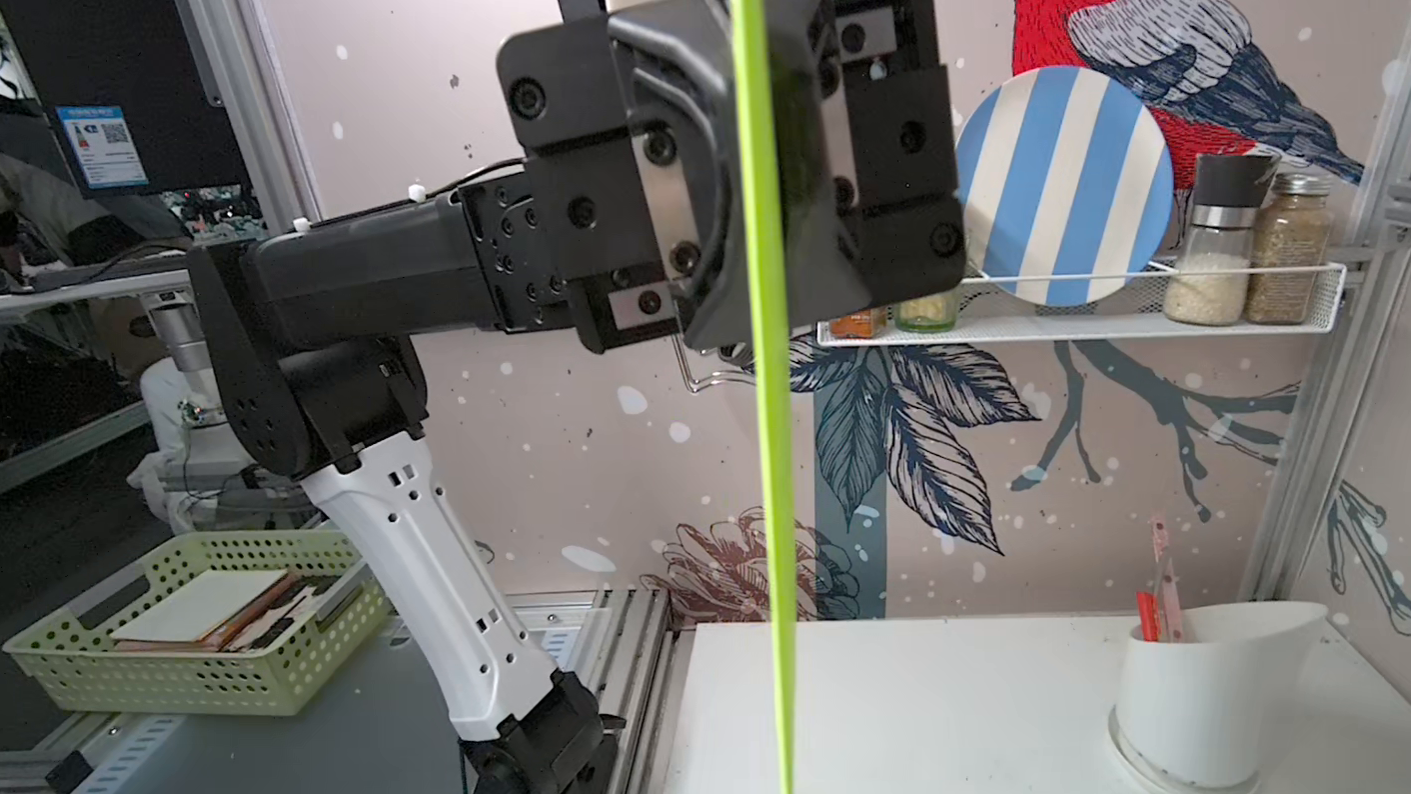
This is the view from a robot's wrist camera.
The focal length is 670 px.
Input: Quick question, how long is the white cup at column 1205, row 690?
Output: Roughly 162 mm
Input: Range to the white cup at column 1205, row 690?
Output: Roughly 502 mm
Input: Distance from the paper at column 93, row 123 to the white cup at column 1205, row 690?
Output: Roughly 1070 mm
